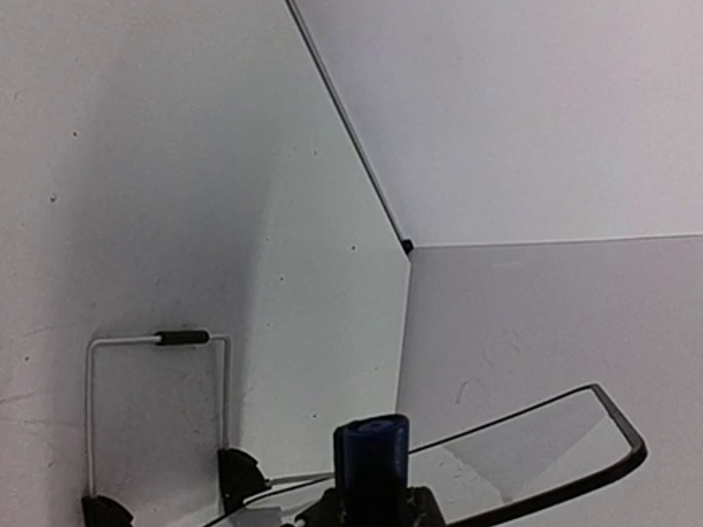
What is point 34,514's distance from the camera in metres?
0.252

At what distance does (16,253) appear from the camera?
0.850 ft

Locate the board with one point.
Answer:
[542, 442]

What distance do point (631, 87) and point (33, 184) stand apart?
72.8 centimetres

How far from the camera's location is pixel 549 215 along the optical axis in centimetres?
97.6

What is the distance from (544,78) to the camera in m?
0.691

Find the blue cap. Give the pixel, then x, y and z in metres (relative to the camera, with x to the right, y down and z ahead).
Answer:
[371,471], at (0.003, 0.036, 0.091)

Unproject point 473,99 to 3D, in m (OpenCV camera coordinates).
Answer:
(0.174, -0.236, 0.750)

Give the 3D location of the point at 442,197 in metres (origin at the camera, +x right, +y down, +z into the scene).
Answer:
(0.165, -0.119, 0.979)

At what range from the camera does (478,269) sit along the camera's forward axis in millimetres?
1079

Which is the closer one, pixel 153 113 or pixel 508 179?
pixel 153 113

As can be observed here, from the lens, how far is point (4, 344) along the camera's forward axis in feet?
0.816

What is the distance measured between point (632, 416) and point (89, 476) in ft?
2.824

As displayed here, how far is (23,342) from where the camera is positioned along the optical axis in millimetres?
261

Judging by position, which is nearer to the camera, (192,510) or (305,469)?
(192,510)

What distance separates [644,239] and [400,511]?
1.073 meters

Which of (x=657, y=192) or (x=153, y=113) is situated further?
(x=657, y=192)

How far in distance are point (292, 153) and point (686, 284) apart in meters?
0.795

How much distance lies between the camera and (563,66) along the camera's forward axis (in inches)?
26.24
